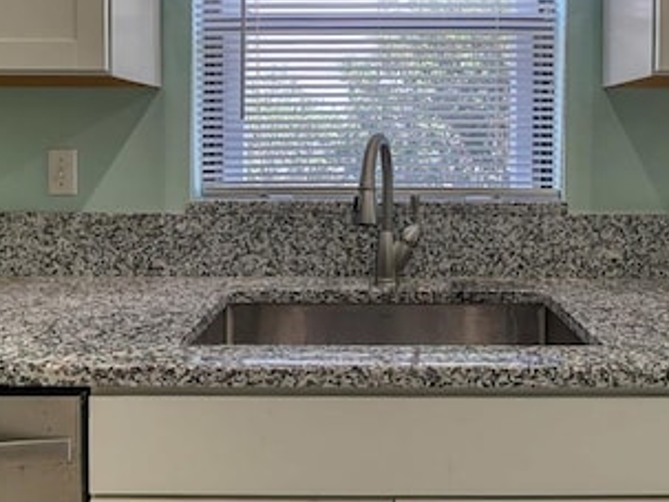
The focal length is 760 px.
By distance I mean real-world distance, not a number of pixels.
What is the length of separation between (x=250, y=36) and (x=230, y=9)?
80 mm

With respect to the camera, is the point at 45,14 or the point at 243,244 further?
the point at 243,244

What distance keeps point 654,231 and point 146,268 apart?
119 cm

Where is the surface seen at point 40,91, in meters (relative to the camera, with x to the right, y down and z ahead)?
(-0.69, -0.38, 1.81)

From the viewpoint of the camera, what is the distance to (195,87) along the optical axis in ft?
5.99

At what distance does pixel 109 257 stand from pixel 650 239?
1262 mm

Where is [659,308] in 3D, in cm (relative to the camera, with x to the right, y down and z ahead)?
(62, 11, 144)

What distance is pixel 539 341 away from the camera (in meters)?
1.65

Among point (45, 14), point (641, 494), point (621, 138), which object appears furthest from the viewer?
point (621, 138)

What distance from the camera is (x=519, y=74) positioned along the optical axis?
1.80 metres

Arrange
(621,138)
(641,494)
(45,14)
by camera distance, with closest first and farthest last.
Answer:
(641,494)
(45,14)
(621,138)

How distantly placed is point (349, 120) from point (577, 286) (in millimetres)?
652

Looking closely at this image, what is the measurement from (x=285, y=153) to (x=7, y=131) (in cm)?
65

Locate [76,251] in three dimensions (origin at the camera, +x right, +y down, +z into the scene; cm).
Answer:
(-60, -1, 181)

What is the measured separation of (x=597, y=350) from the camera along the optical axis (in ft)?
3.88

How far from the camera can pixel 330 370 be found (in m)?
1.14

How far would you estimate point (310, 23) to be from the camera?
180 centimetres

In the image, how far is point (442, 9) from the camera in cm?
177

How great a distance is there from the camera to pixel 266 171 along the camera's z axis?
1.85 meters

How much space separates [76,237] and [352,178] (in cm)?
66

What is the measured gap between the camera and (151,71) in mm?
1730

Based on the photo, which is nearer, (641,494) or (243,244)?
(641,494)
